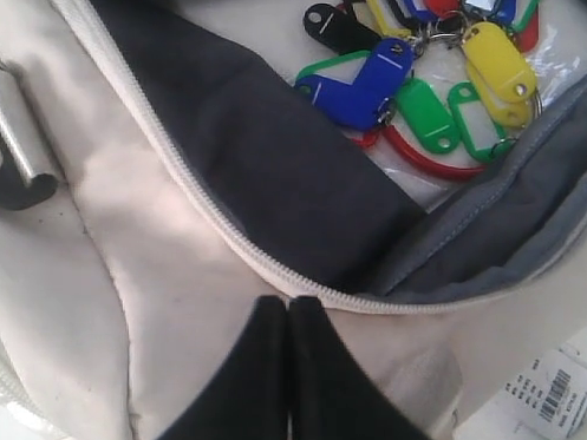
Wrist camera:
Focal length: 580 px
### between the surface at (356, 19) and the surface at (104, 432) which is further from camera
The surface at (356, 19), by depth.

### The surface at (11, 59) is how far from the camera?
The camera is 180mm from the surface at (11, 59).

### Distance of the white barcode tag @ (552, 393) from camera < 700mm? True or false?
true

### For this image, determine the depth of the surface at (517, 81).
Roughly 307mm from the viewpoint.

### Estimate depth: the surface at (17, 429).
That's 311mm.

